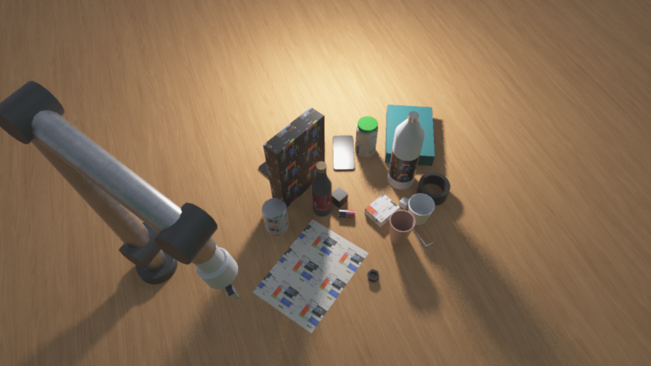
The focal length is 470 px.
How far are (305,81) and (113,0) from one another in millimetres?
1055

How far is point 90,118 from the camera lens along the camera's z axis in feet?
5.806

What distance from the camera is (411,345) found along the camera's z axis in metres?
1.279

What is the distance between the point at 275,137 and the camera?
52.53 inches

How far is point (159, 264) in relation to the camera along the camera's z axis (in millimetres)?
1355

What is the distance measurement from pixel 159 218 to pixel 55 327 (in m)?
0.655

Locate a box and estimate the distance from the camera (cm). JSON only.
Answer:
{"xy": [295, 155], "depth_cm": 138.3}

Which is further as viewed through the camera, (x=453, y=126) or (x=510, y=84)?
(x=510, y=84)

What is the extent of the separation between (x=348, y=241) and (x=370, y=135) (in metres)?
0.358

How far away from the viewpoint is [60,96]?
6.023 ft

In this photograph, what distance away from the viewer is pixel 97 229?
4.905 ft

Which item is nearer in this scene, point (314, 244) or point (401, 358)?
point (401, 358)

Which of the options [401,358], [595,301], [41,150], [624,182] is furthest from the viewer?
[624,182]

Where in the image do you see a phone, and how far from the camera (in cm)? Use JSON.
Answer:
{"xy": [343, 152], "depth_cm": 165.5}

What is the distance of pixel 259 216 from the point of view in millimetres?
1517

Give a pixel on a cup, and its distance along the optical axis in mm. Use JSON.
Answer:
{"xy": [421, 207], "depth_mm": 1509}

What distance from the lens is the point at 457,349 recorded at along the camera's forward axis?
1.273 metres

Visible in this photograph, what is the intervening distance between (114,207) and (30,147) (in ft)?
2.575

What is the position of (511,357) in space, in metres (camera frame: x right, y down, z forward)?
(0.495, 0.465, 1.259)

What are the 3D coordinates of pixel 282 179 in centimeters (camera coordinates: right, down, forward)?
(-12.6, -1.0, 140.6)
